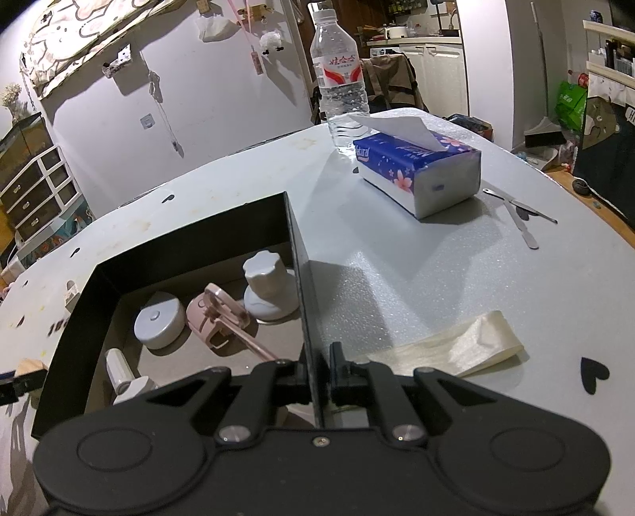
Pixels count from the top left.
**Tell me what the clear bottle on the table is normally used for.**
It is normally used for holding drinking water.

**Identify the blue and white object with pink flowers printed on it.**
It is a pack of tissues.

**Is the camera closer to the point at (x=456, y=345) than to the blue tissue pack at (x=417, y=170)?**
Yes.

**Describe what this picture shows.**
A black gripper reaches over a white table that holds an open dark box of small white and pink items, a plastic bottle, a pack of tissues and a cream-coloured strip, with a room and kitchen behind.

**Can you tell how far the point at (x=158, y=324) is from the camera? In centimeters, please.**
Approximately 21.5 centimetres.

